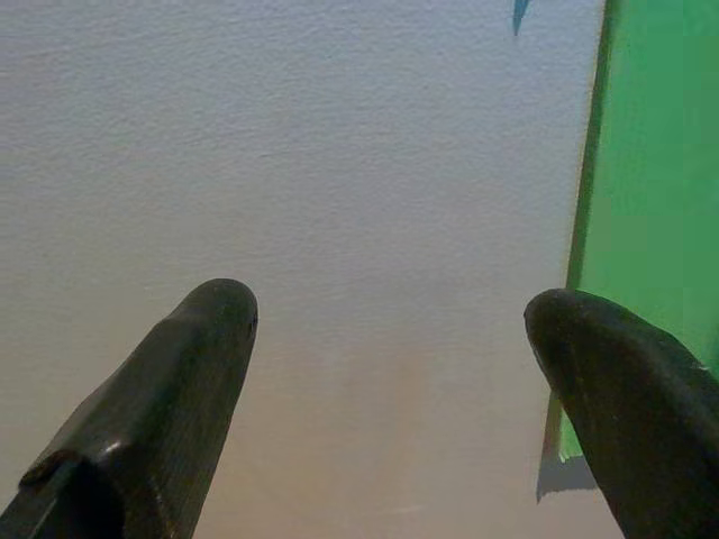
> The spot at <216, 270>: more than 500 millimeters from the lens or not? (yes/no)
no
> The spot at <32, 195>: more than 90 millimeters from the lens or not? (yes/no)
yes
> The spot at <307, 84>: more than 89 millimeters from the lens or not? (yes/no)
yes
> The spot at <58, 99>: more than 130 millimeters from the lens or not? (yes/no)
yes
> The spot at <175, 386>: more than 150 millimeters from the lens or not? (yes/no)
no
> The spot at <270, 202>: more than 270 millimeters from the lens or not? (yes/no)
no
